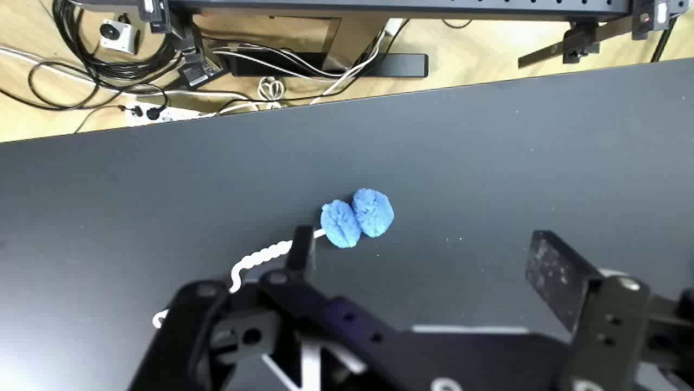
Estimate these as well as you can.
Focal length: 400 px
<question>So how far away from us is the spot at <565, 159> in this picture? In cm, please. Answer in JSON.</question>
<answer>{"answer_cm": 56.9}</answer>
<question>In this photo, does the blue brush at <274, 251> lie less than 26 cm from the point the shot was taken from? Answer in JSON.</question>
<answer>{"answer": false}</answer>
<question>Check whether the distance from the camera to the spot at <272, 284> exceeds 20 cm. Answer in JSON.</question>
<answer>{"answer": false}</answer>
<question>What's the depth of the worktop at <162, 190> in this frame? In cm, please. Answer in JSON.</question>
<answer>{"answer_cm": 50.4}</answer>
